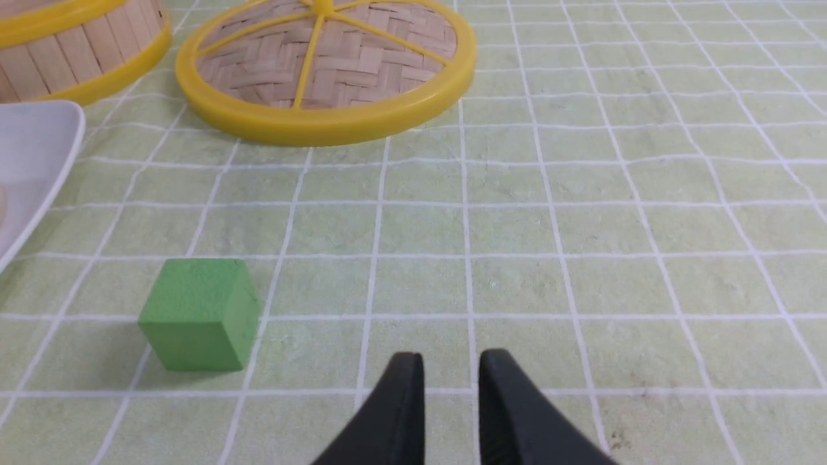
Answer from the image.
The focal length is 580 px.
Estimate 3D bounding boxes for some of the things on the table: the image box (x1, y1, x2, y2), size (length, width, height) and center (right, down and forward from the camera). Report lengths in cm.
green cube: [138, 259, 261, 371]; [3.6, 3.4, 3.5]; [-8.8, 3.7, 25.5] cm

